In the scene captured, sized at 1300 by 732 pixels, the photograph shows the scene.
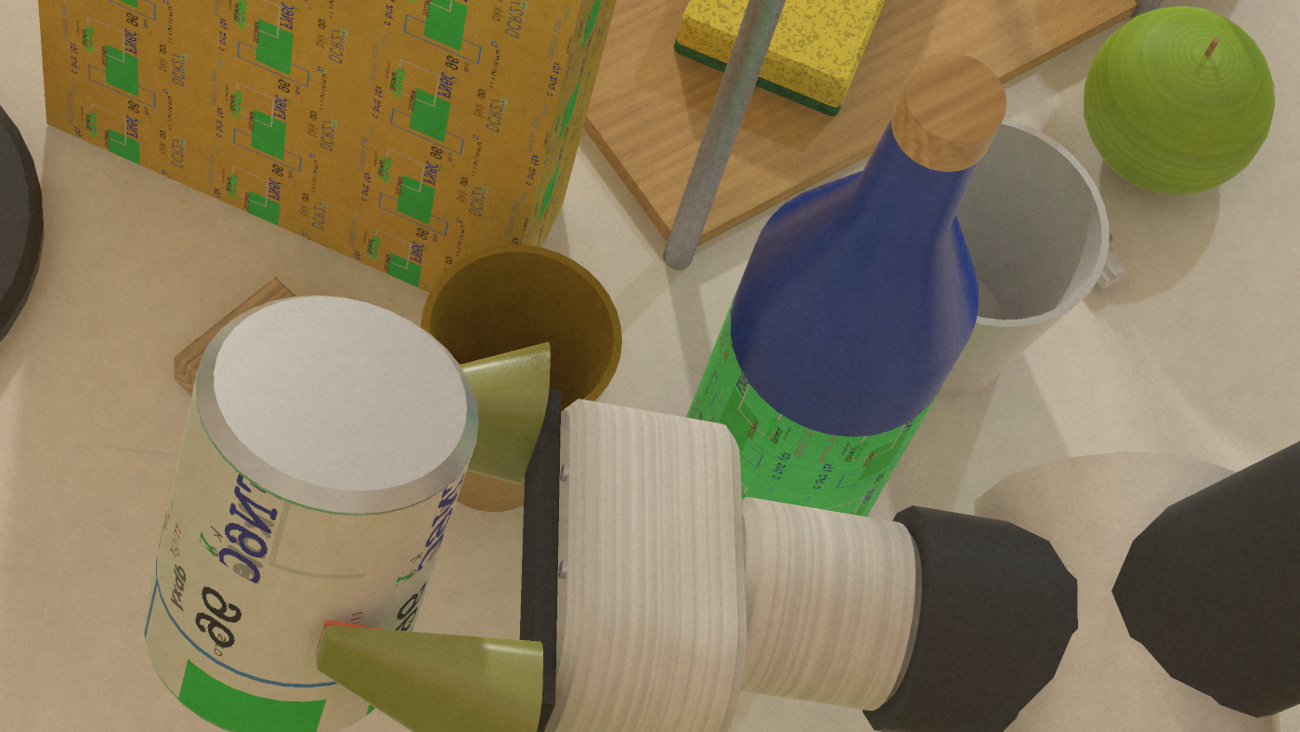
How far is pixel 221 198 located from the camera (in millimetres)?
1077

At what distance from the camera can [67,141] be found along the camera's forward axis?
1081 millimetres

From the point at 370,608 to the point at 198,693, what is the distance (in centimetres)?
6.3

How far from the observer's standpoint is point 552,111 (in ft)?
3.065

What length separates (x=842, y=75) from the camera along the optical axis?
3.644 feet

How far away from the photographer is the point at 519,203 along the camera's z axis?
993mm

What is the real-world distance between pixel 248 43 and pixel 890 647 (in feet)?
1.173

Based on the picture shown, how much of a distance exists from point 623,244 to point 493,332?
0.101 m

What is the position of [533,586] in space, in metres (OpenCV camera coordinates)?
(-0.032, 0.060, 0.746)

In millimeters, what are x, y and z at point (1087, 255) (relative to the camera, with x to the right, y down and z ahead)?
(165, -42, 1040)

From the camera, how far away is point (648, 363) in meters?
1.078

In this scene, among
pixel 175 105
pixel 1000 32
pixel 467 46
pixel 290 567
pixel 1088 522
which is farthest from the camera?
pixel 1000 32

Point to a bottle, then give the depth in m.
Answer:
[857, 304], 0.856 m

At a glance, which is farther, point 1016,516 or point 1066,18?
point 1066,18

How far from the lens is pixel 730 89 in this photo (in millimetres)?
981

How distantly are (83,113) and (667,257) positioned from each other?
0.234m

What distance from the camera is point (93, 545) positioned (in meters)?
1.009

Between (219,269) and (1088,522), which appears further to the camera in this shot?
(219,269)
